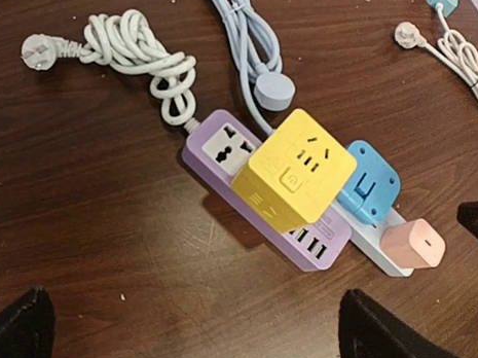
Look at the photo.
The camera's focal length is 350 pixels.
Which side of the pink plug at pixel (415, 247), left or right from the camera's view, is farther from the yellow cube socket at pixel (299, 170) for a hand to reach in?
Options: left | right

right

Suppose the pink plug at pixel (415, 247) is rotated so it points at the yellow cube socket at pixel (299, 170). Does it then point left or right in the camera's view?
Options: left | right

left

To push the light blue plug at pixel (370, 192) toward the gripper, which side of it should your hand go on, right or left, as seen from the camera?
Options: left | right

right

